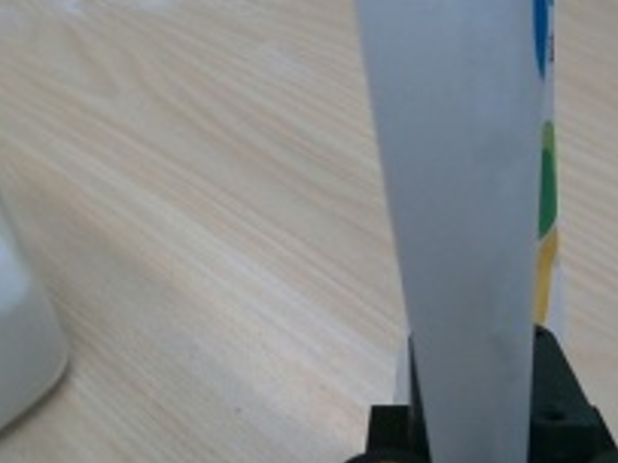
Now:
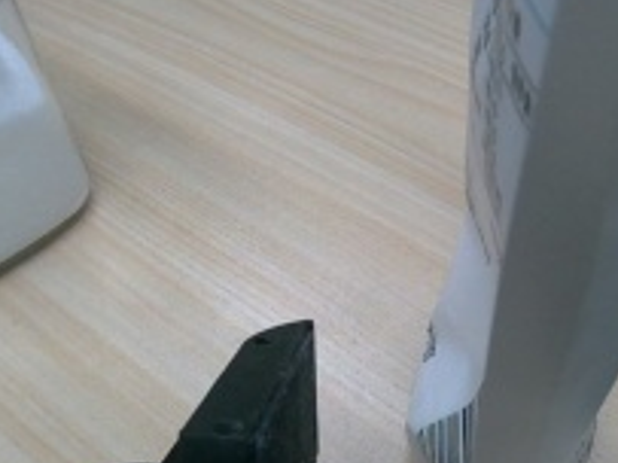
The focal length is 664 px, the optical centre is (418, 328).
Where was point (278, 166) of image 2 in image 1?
[266, 334]
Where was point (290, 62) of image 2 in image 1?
[284, 204]
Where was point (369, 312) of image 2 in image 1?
out of view
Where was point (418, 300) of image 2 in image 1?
out of view
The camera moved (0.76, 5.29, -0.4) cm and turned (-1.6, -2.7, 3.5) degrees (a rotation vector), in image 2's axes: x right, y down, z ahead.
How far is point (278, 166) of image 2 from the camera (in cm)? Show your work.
Same point in image 1: (266, 334)
Lens distortion: small
Corrected for the turn = (266, 334) rotated by (1.6, 2.7, -3.5) degrees = (299, 324)
Disparity in y = 324 - 166 = 158 px
Pixels from centre = 324 - 328 = -4 px
Depth = (focal length · move down - pixels from centre · move ahead) / disparity = (664 · 5.29 - (-4) · (-0.4)) / 158 = (3512.56 - 1.6) / 158 = 3510.96 / 158 = 22.2 cm
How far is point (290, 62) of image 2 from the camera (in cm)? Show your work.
Same point in image 1: (284, 204)
Lens distortion: small
Corrected for the turn = (284, 204) rotated by (1.6, 2.7, -3.5) degrees = (308, 193)
Disparity in y = 193 - 62 = 131 px
Pixels from centre = 193 - 328 = -135 px
Depth = (focal length · move down - pixels from centre · move ahead) / disparity = (664 · 5.29 - (-135) · (-0.4)) / 131 = (3512.56 - 54) / 131 = 3458.56 / 131 = 26.4 cm
